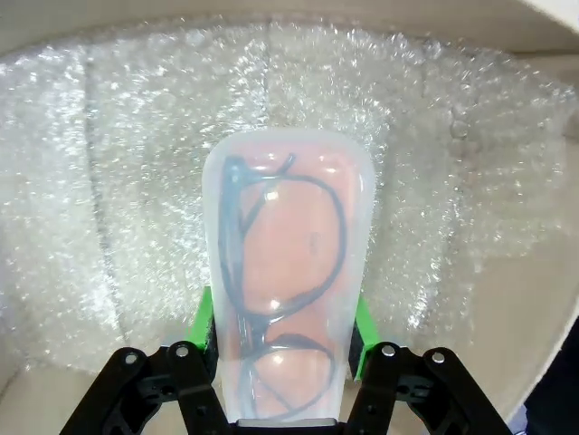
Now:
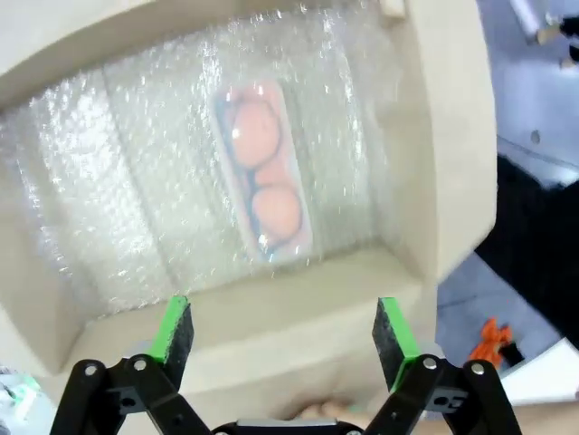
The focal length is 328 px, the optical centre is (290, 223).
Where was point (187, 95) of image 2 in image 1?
[203, 129]
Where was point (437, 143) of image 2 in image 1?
[555, 347]
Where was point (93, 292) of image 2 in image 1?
[37, 335]
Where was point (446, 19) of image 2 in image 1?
out of view
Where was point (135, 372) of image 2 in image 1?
on the gripper
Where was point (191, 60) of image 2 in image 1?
[224, 69]
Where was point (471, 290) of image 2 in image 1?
hidden
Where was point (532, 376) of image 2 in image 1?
out of view
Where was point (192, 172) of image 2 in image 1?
[185, 247]
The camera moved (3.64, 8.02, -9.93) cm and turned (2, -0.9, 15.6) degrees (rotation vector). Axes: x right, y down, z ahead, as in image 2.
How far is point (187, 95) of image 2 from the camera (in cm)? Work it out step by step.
Match in image 1: (203, 129)
Lens distortion: too large to triangulate
Depth ≈ 25.4 cm
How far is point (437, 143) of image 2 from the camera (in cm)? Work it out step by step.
Match in image 1: (555, 347)
Lens distortion: too large to triangulate
Depth ≈ 20.4 cm
